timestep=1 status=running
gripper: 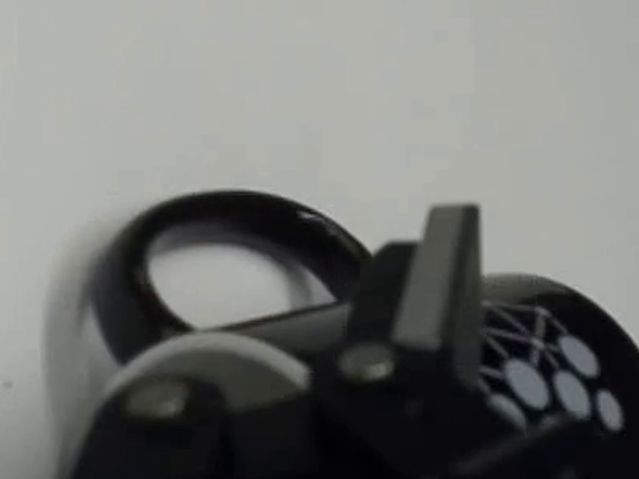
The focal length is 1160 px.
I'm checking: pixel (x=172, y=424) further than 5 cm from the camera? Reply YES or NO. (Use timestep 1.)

YES.

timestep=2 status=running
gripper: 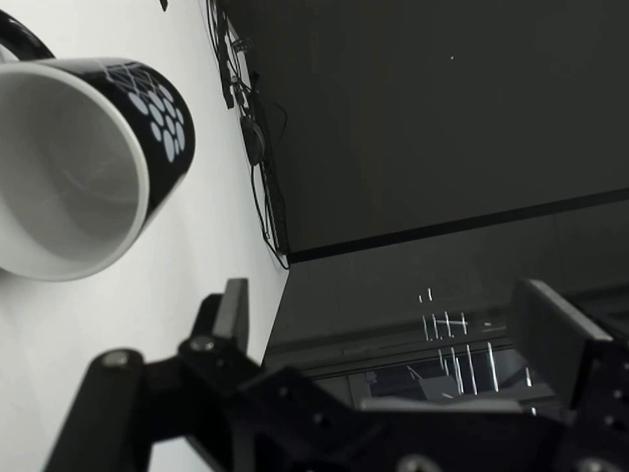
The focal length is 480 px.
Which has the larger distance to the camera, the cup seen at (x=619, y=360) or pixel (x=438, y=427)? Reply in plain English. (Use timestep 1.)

The cup seen at (x=619, y=360) is further away.

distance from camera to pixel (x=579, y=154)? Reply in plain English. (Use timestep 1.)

The camera is 41 cm from pixel (x=579, y=154).

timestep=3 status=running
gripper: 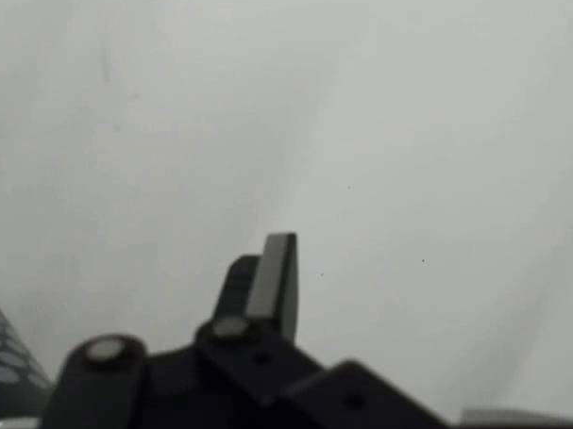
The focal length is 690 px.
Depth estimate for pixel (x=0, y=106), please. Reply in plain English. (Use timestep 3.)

About 27 cm from the camera.

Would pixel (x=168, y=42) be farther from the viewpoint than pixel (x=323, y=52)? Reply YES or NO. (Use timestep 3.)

NO.

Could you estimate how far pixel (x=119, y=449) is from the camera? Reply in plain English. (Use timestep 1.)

Pixel (x=119, y=449) sits about 11 cm away.

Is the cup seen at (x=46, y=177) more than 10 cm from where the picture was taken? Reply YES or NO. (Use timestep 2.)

YES.

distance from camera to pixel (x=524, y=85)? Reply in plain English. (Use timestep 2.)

It's about 132 cm away.

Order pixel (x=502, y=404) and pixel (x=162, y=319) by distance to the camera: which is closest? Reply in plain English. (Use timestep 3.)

Pixel (x=162, y=319) is the nearer one.

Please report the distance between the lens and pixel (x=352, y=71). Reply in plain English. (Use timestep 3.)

Close to 37 cm.

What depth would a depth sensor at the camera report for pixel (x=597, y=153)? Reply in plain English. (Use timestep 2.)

139 cm from the camera.

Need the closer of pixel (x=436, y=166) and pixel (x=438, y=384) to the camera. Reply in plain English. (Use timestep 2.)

Pixel (x=436, y=166) is closer to the camera.

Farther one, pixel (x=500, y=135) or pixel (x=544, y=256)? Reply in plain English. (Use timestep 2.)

I think pixel (x=544, y=256).

